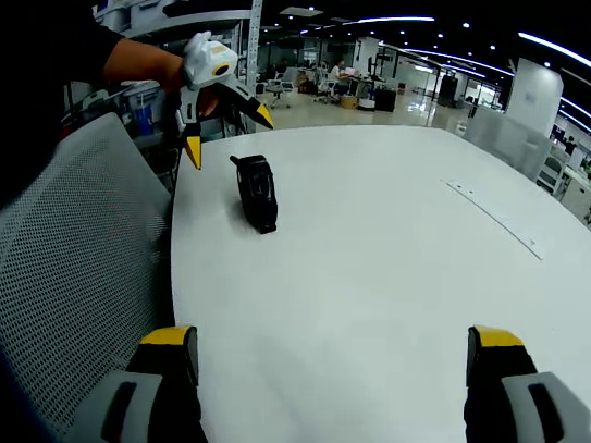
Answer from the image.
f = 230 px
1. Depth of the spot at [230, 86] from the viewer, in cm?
It's about 32.1 cm away.
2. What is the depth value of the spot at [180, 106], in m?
It's 0.282 m away.
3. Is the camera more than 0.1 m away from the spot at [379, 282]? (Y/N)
Y.
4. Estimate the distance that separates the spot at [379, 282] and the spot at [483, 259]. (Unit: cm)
They're about 19.9 cm apart.
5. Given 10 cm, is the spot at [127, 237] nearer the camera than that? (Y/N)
N.
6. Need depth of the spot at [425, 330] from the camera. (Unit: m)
Estimated at 0.201 m.
